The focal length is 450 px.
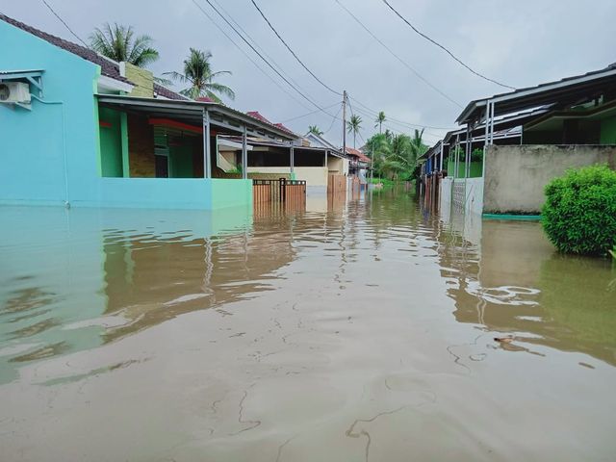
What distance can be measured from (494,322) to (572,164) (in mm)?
10673

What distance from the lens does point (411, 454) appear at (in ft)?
6.70

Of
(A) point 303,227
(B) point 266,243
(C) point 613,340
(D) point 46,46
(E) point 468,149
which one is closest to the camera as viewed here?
(C) point 613,340

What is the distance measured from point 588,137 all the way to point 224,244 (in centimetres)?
1572

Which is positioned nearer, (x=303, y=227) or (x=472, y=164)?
(x=303, y=227)

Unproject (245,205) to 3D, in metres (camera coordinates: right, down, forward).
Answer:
(-2.51, -1.03, 18.20)

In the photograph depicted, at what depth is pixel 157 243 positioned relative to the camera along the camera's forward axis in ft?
25.6

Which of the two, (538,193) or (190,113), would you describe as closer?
(538,193)

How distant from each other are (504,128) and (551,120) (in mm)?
5029

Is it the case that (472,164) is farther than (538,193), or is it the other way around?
(472,164)

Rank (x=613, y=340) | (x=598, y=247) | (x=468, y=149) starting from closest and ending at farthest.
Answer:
1. (x=613, y=340)
2. (x=598, y=247)
3. (x=468, y=149)

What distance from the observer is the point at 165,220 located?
11445mm

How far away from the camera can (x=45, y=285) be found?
4973 mm

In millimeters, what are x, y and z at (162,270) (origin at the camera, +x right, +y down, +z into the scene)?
(-1855, 508, 5727)

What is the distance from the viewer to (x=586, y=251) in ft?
22.5

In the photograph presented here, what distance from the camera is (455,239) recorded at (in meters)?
9.12

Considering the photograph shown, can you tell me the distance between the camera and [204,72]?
37.6 m

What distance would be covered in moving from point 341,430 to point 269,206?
16925 mm

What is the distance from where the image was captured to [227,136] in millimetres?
24422

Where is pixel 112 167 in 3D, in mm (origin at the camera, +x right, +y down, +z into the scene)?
(-7192, -2315, 16531)

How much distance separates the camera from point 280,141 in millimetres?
25547

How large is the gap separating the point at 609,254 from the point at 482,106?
841 cm

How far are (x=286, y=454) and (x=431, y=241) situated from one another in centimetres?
734
